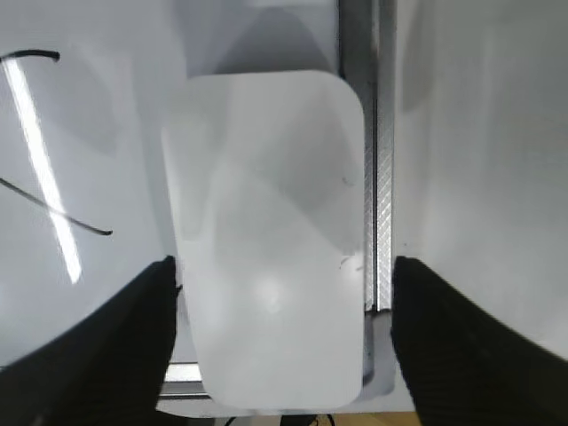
how much further forward from the fingertips to the eraser approx. 0.019 m
What left-right shift would put the TCP in line with the eraser? 0.003 m to the left
